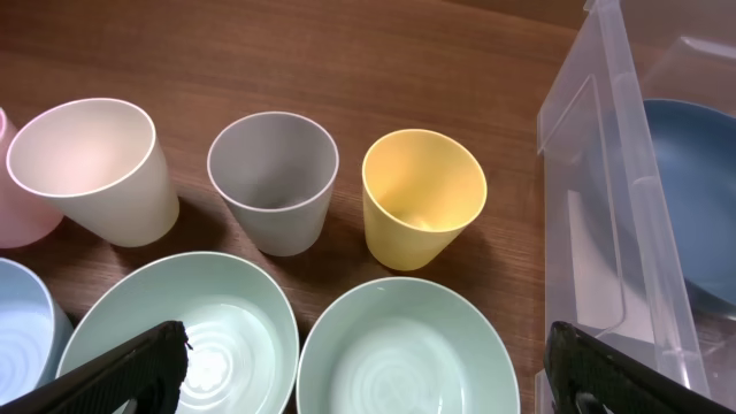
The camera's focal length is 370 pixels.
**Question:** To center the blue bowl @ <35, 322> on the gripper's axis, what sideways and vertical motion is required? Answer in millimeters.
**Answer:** Move 214 mm left and 99 mm down.

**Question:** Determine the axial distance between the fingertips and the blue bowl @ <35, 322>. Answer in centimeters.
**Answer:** About 11.0 cm along the axis.

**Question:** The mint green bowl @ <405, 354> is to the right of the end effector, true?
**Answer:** yes

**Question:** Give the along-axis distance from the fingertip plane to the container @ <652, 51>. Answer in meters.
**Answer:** The container @ <652, 51> is 0.286 m ahead.

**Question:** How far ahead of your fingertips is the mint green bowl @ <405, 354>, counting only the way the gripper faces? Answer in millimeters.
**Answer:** Roughly 110 mm.

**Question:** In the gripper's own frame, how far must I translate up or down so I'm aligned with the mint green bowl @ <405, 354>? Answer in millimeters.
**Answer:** Move 126 mm down.

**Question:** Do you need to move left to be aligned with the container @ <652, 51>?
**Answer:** no

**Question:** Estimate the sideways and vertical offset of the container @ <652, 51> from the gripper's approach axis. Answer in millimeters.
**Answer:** Go 252 mm right and 53 mm up.

